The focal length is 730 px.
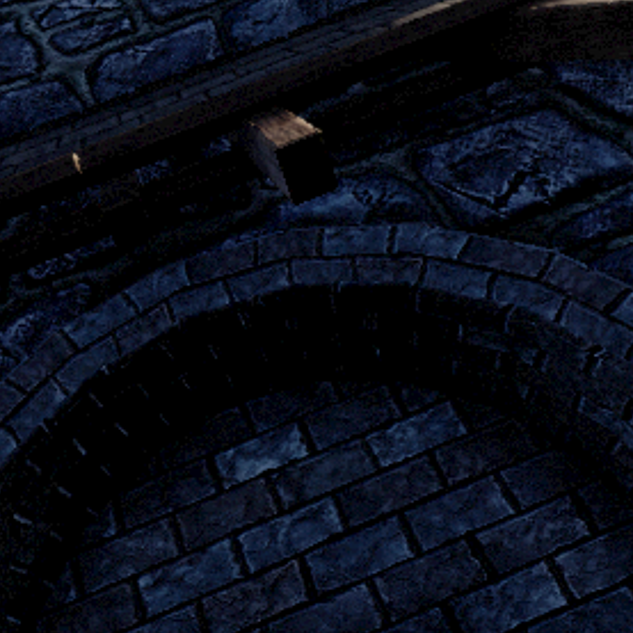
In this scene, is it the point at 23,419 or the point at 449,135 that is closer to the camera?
the point at 23,419

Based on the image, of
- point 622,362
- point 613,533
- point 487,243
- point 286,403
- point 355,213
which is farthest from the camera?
point 286,403

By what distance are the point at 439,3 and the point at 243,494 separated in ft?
7.81

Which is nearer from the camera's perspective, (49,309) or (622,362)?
(622,362)

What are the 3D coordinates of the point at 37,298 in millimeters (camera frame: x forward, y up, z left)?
(3105, 81, 1224)

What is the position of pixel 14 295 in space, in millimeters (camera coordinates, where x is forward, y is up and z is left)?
(3120, 91, 1336)

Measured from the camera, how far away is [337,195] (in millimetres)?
3218

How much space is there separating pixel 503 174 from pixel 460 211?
0.88 ft

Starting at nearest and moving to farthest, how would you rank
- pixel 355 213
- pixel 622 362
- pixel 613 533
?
1. pixel 622 362
2. pixel 355 213
3. pixel 613 533

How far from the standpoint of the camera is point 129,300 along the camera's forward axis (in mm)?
2957

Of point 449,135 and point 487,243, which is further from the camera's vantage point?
point 449,135

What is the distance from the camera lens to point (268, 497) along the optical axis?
138 inches

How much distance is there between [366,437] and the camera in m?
3.61

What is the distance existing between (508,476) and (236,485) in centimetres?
121

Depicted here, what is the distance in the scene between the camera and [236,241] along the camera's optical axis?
3153mm

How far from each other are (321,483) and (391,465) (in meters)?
0.33

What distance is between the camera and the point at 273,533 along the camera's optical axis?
3425mm

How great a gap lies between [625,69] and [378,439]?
2052mm

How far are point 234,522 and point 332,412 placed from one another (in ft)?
2.23

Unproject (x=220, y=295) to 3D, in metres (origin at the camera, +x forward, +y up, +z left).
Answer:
(2.93, 0.09, 0.39)

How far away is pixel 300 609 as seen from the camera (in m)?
3.28

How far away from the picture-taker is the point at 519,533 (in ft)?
11.1

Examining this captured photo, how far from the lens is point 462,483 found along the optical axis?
3.49 meters
